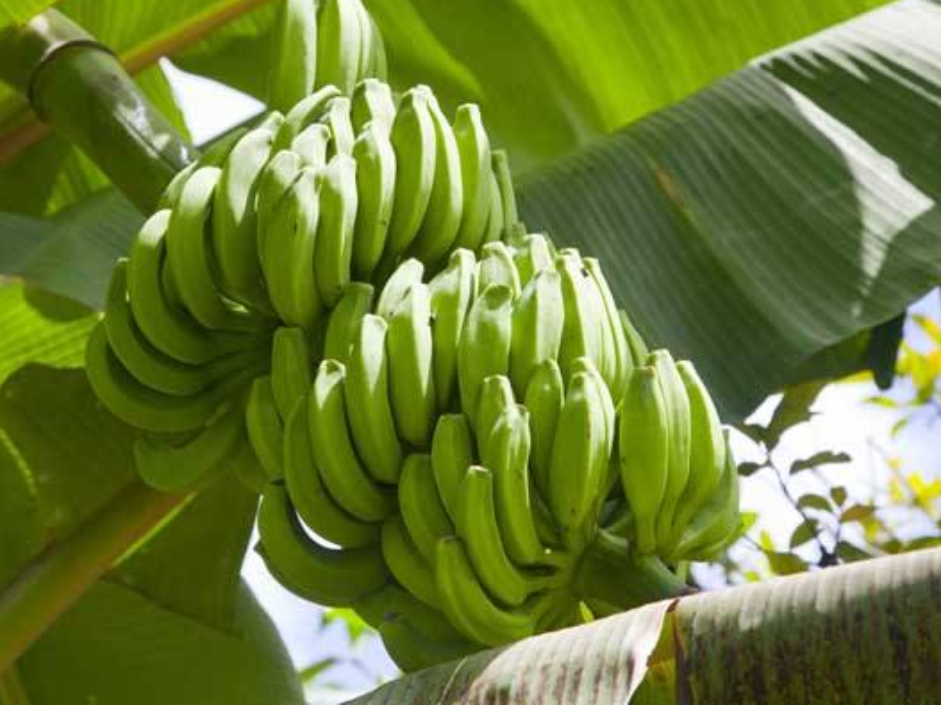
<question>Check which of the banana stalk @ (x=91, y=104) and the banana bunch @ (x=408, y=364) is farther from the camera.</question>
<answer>The banana stalk</answer>
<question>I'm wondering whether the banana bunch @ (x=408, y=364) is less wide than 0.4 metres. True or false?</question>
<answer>True</answer>
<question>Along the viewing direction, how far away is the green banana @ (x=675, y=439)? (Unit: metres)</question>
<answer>About 1.78 metres</answer>
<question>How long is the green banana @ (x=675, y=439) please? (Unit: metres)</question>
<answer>About 0.13 metres</answer>
